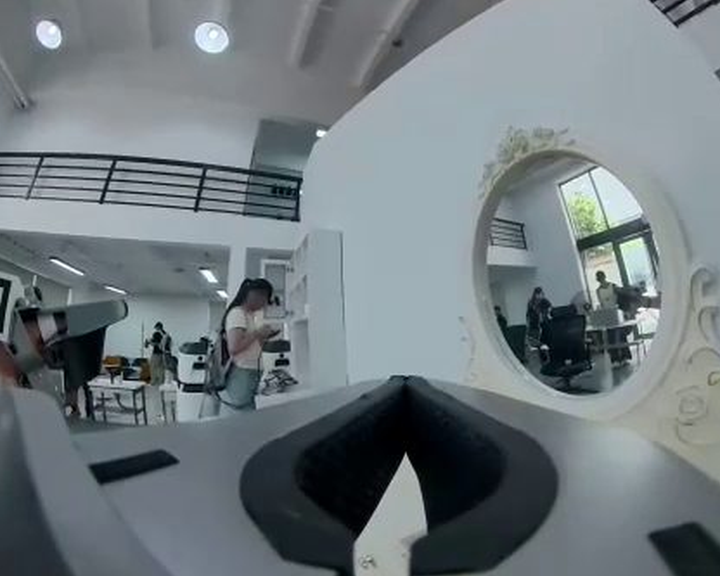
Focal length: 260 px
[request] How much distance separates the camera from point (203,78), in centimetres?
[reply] 370.8cm
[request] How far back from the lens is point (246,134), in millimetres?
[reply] 4128mm
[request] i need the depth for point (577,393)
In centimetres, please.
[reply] 45.9cm
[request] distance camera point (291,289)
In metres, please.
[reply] 2.653m
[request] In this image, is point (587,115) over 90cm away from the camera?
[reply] No
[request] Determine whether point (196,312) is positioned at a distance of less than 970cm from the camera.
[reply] Yes
